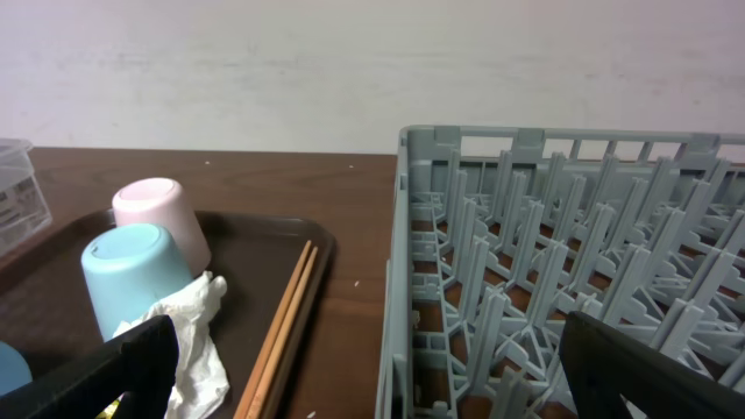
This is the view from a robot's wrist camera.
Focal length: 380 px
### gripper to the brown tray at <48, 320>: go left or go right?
I'd say left.

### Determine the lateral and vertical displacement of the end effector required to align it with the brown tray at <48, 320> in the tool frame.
You'd move 0.267m to the left and 0.142m down.

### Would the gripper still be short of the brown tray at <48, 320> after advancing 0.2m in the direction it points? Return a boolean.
false

